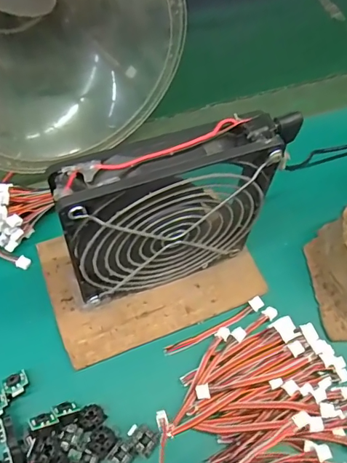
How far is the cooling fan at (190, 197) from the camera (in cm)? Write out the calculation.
Edge pixels: (50, 192), (303, 120)
Actual span: about 15.7 cm
Apparent span = sqrt((303 - 50)^2 + (192 - 120)^2) = 263 px
Focal length: about 430 px
Depth = focal length * actual span / apparent span = 430 * 15.7 / 263 = 25.7 cm
